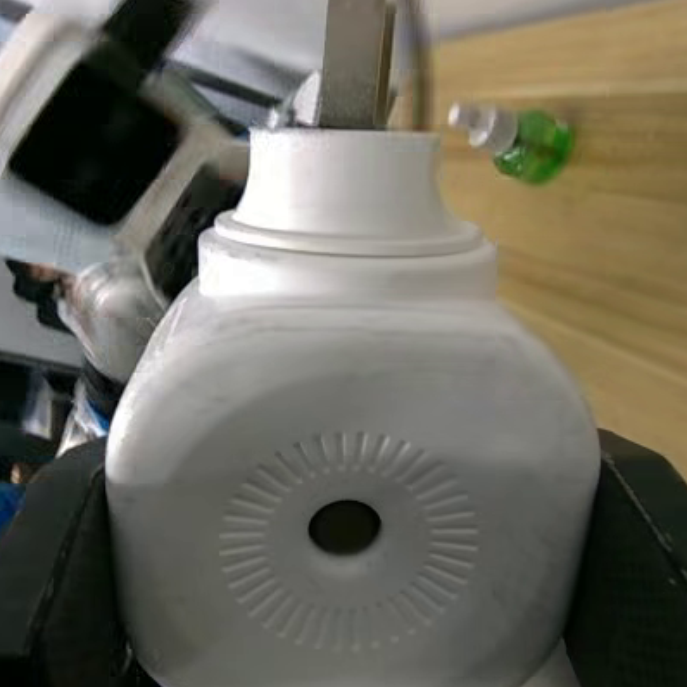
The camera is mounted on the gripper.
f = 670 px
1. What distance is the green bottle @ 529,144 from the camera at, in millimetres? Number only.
439
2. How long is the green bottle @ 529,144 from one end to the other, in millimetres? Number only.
81
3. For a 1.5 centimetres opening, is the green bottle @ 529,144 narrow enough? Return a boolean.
False
